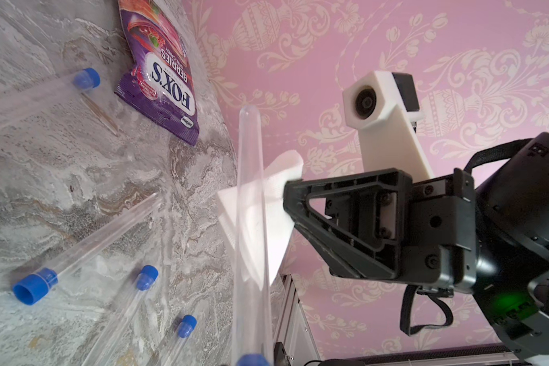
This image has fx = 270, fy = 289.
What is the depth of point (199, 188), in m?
0.400
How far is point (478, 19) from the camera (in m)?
0.468
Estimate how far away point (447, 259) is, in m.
0.149
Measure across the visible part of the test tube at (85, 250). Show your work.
True span ≈ 15.5 cm
Edge pixels: (17, 299), (159, 197)
Span in pixels = √((159 − 17)² + (299 − 197)²) = 175 px
